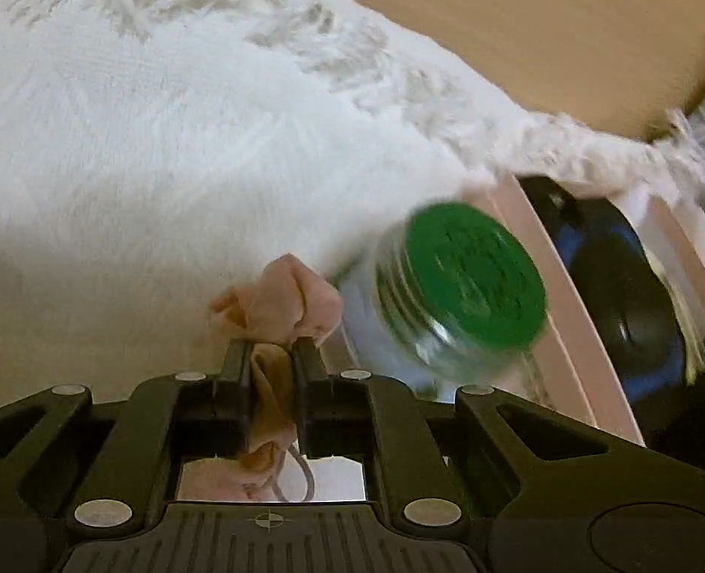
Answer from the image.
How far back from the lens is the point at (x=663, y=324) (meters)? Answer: 0.267 m
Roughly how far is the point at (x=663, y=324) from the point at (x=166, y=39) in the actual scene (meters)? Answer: 0.281 m
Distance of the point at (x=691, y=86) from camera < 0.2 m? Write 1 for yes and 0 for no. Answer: 0
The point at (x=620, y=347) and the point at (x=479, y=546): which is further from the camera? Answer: the point at (x=620, y=347)
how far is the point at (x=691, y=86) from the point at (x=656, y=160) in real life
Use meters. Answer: 0.078 m
